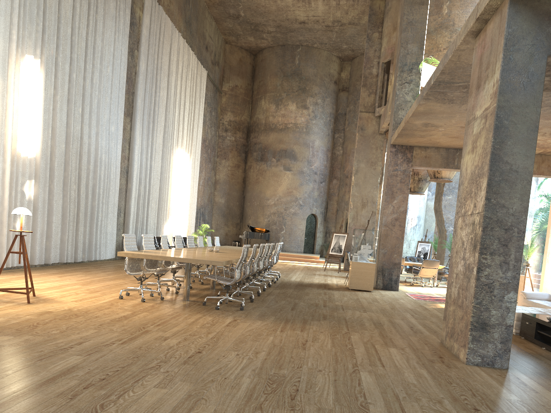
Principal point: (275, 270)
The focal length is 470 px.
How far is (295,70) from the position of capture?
2570 cm

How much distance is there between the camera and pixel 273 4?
21289mm

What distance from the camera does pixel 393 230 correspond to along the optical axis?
12579 millimetres

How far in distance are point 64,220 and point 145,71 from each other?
662cm

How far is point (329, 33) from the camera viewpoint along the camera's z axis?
2384 centimetres

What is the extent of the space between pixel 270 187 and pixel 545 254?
16.3m

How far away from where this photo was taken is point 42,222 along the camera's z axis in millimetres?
10653

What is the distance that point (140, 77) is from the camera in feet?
49.6

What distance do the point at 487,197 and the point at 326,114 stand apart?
2306 cm

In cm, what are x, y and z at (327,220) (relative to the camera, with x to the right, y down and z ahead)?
(310, -297, 2797)

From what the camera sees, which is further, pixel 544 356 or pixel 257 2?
pixel 257 2

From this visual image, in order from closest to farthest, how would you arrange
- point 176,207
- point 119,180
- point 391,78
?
point 119,180
point 391,78
point 176,207

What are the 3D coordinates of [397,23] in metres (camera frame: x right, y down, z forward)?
(4.34, -8.76, 16.76)

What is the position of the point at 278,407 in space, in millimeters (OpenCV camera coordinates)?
(21, 965, 3315)

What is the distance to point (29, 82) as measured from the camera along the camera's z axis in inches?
384

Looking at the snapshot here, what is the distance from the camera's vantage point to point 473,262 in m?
5.13

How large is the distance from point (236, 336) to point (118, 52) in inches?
444

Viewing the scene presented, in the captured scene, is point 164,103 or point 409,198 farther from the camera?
point 409,198

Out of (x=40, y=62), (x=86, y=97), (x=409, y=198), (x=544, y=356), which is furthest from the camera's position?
(x=409, y=198)

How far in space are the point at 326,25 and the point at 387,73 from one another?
16.8ft

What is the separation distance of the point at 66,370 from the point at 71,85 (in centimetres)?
971

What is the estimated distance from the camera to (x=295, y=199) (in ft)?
86.1

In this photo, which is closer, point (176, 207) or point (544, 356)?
point (544, 356)
